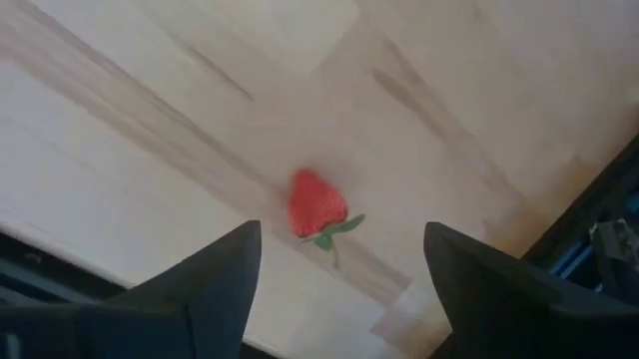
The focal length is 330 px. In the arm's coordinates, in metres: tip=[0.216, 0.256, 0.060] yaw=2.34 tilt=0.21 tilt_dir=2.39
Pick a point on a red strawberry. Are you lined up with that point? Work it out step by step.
Red strawberry: pixel (318, 207)
Going straight down, the gripper lands at: (311, 170)
Offset right in the picture ≈ 0.000 m
Offset up in the picture ≈ -0.014 m
Picture right, in the arm's axes = (cos(yaw), sin(yaw)) = (cos(2.34), sin(2.34)) = (-0.696, 0.718)
Picture up, in the arm's axes = (-sin(yaw), cos(yaw)) = (-0.718, -0.696)
Move = offset right × picture right + offset up × picture up = 0.000 × (-0.696, 0.718) + (-0.014) × (-0.718, -0.696) = (0.010, 0.010) m
Goal = tip + move = (0.216, 0.256) + (0.010, 0.010) = (0.226, 0.266) m
Distance to move = √(0.010² + 0.010²) = 0.014 m
Lined up (within 0.02 m)? 0.014 < 0.02, so yes
